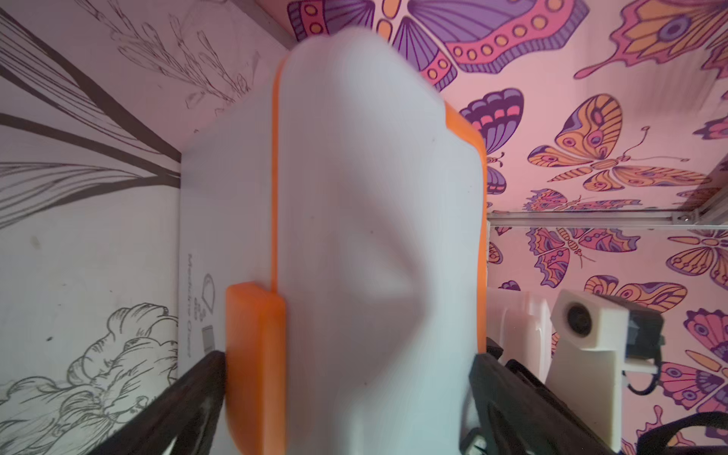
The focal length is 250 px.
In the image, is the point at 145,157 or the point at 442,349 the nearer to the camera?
the point at 442,349

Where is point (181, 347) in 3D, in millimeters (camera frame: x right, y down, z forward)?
(-109, 75, 163)

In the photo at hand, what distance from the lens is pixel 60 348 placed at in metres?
0.131

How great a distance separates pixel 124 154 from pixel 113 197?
2.5cm

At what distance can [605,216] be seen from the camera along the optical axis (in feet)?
1.998

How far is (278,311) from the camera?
0.084 m

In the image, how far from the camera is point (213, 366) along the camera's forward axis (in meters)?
0.080

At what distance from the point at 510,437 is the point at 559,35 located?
309 mm

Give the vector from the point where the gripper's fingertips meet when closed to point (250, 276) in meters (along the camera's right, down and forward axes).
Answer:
(-0.042, -0.030, 0.010)

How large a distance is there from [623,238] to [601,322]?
656 mm

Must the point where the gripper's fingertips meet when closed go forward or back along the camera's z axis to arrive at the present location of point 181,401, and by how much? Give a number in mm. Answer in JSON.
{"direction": "back", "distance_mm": 30}

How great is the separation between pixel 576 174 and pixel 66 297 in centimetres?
67.5

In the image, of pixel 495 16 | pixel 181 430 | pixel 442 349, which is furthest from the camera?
pixel 495 16

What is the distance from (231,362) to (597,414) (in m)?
0.238

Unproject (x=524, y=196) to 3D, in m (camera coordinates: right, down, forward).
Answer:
(0.408, -0.060, 0.597)

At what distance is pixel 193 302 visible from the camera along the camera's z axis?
0.495ft

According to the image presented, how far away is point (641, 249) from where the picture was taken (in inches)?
22.96

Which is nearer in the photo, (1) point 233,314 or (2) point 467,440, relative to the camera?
(1) point 233,314

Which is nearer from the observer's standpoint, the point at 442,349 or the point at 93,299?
the point at 442,349

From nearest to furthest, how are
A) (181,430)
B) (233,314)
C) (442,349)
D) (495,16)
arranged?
(181,430)
(233,314)
(442,349)
(495,16)

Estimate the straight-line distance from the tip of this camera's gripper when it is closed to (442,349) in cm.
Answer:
4.3

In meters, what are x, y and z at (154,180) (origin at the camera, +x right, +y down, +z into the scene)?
(-0.125, -0.026, 0.162)

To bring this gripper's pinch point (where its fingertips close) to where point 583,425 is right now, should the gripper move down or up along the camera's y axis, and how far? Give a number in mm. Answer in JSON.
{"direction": "down", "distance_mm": 82}

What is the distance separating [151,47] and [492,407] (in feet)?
0.820

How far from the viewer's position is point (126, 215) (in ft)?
0.497

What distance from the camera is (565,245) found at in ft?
2.210

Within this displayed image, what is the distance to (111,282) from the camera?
14.7 centimetres
